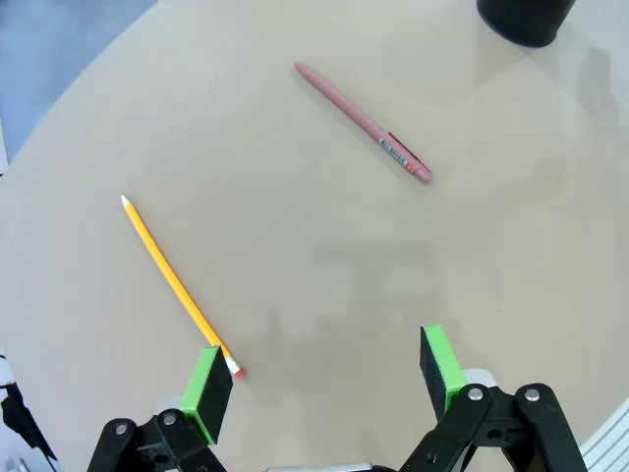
> Depth of the spot at (365,216) from the viewer, in m?
0.252 m
> need distance the spot at (347,60) to the spot at (201,110)
[m]
0.131 m
> depth from camera for the spot at (201,110)
[m]
0.283 m
> How far is the spot at (423,243) from where the picture was taken, in m?
0.244 m
> So how far away from us is the spot at (489,132) in this picture, in m?
0.242 m
> what is distance of the spot at (498,299) to the camera
[m]
0.231 m
> Range to the spot at (347,60), in m?
0.266 m
> How far is the spot at (489,132) away from the spot at (367,277), in m?
0.146 m
